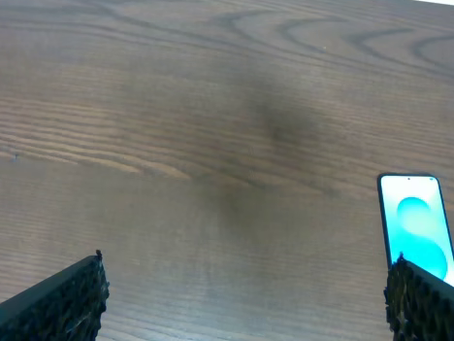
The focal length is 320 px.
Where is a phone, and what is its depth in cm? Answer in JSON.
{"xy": [415, 225], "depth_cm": 36.5}
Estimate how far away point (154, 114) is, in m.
0.411
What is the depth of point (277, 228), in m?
0.364
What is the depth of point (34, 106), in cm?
40.7
